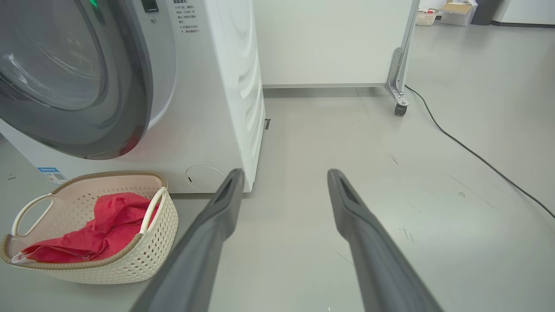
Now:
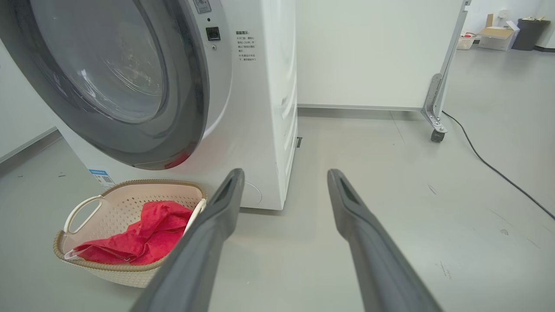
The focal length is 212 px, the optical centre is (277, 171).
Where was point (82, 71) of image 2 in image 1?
[9, 55]
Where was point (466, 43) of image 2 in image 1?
[429, 19]
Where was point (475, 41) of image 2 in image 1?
[437, 17]
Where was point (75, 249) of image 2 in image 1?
[24, 252]
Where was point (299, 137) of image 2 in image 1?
[267, 118]
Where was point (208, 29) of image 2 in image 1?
[144, 0]
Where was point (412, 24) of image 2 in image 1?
out of view
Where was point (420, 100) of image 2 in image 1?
[384, 75]
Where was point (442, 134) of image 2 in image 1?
[404, 107]
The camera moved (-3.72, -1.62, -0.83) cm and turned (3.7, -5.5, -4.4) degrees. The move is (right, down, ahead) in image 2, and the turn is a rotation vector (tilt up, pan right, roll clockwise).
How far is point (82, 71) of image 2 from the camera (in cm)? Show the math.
Same point in image 1: (9, 55)
Lens distortion: too large to triangulate
Depth by eye ~ 45.5 cm
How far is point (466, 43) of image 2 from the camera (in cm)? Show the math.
Same point in image 1: (429, 19)
Lens distortion: too large to triangulate
Depth by eye ~ 219.1 cm
